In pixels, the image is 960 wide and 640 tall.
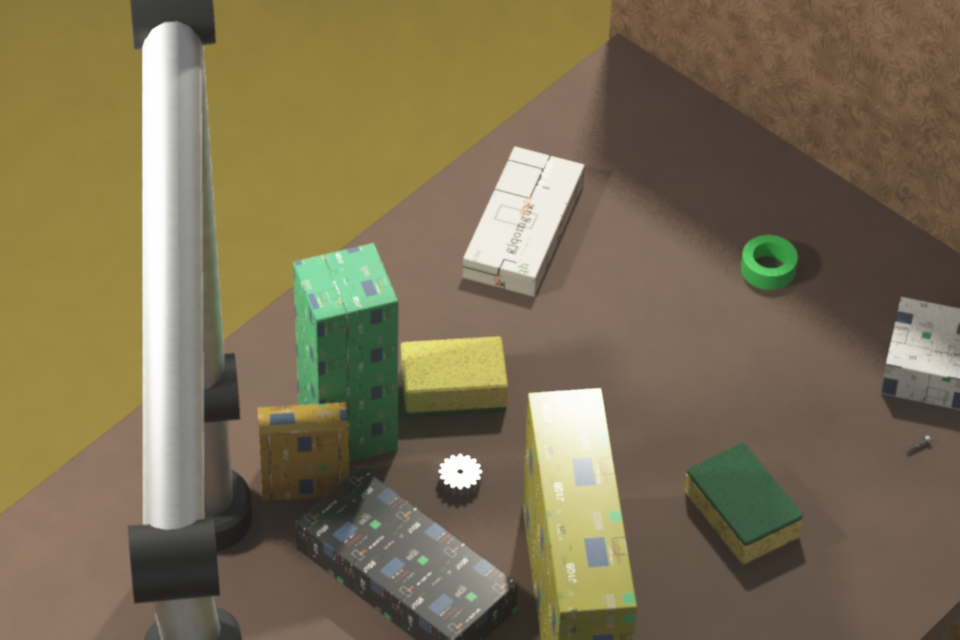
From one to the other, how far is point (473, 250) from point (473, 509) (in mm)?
276

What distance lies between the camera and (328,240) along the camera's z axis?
3.922 m

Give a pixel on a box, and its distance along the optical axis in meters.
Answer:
(404, 563), 2.733 meters

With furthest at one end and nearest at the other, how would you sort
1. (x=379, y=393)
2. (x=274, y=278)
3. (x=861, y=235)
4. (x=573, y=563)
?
(x=274, y=278) → (x=861, y=235) → (x=379, y=393) → (x=573, y=563)

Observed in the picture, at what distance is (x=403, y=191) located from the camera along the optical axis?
13.047 ft

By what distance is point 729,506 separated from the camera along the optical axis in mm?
2788

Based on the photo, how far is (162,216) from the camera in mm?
2352

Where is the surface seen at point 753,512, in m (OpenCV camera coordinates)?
(0.234, 0.165, 2.784)

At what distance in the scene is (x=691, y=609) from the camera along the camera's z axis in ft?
9.046

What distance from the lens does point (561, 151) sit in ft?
10.164

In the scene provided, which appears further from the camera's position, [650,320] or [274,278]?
[274,278]

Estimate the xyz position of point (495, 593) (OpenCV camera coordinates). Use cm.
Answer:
(1.3, 22.8, 271.5)

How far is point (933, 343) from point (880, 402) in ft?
0.232

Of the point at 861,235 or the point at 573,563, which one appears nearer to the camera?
the point at 573,563

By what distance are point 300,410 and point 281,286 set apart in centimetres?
111.6

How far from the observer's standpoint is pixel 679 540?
2.804 m

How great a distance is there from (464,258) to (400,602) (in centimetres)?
39.6

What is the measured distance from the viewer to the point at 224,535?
2768 millimetres
